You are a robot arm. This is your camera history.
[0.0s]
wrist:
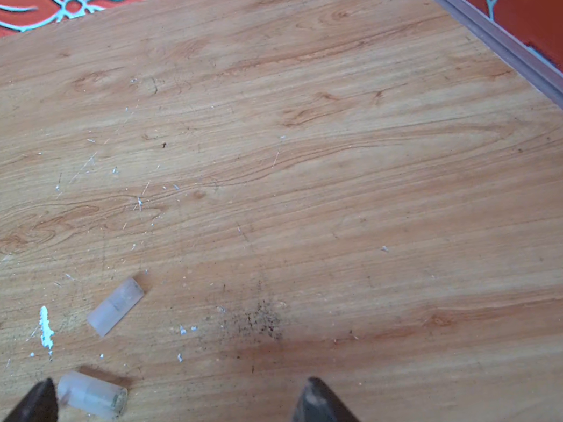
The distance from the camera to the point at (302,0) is 419 millimeters.
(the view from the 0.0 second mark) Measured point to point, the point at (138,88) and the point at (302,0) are 210 millimeters apart.
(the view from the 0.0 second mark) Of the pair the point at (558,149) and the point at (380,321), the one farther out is the point at (558,149).
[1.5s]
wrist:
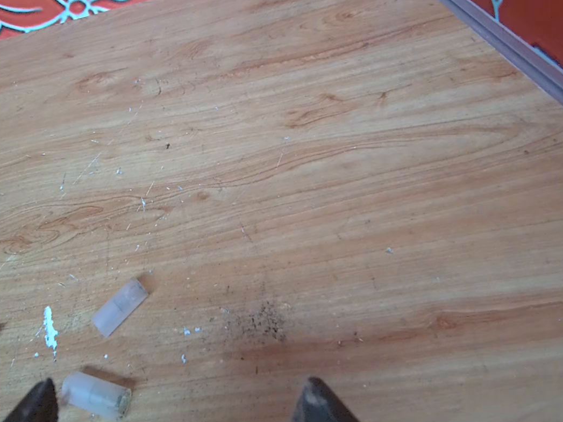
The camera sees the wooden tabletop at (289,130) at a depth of 307 millimeters.
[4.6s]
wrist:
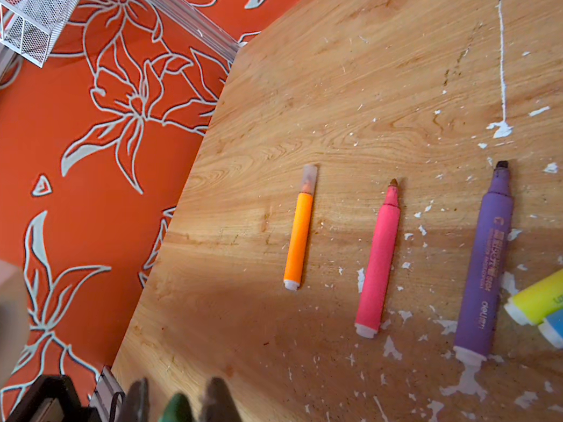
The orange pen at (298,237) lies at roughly 391 millimeters from the camera.
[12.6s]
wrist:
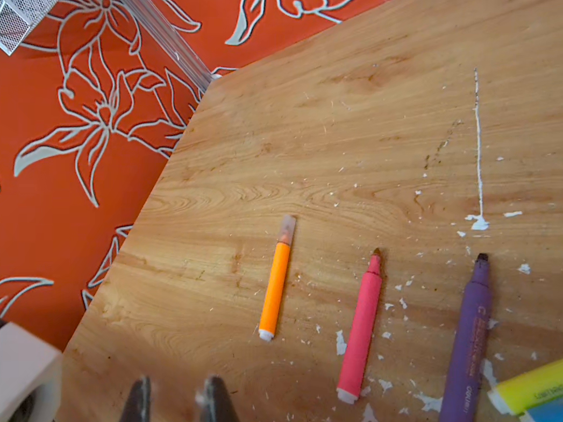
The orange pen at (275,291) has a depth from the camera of 390 millimeters.
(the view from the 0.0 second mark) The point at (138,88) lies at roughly 340 millimeters from the camera.
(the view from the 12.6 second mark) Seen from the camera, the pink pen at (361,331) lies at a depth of 324 millimeters.
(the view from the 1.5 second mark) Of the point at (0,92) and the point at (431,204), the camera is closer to the point at (431,204).
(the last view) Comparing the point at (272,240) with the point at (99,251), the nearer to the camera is the point at (272,240).
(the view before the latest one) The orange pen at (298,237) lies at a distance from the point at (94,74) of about 568 millimeters.
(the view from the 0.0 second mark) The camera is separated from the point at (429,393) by 206 millimeters.
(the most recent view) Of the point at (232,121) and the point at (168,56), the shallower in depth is the point at (232,121).
